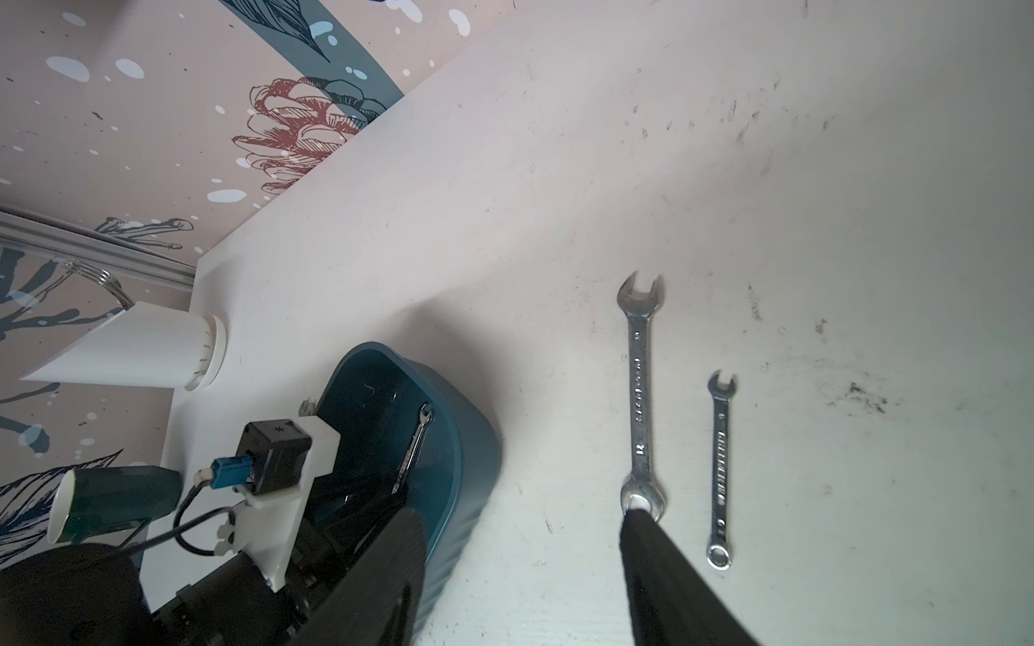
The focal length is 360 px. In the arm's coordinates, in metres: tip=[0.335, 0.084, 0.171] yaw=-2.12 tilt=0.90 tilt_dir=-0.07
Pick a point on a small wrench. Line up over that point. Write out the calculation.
Small wrench: at (719, 559)
Where the gripper would land: (647, 479)
Offset right in the picture ≈ 0.035 m
Offset up in the picture ≈ -0.036 m
Picture right, in the arm's axes = (cos(yaw), sin(yaw)) = (cos(-2.12), sin(-2.12)) = (-0.522, -0.853)
Picture up, in the arm's axes = (-sin(yaw), cos(yaw)) = (0.853, -0.522)
Move = offset right × picture right + offset up × picture up = 0.035 × (-0.522, -0.853) + (-0.036) × (0.853, -0.522) = (-0.049, -0.011) m
Target = tip + move = (0.335, 0.084) + (-0.049, -0.011) = (0.286, 0.073) m
Length of the move = √((-0.049)² + (-0.011)²) = 0.050 m
Lined up before the move (within 0.02 m)? 0.050 ≥ 0.02, so no
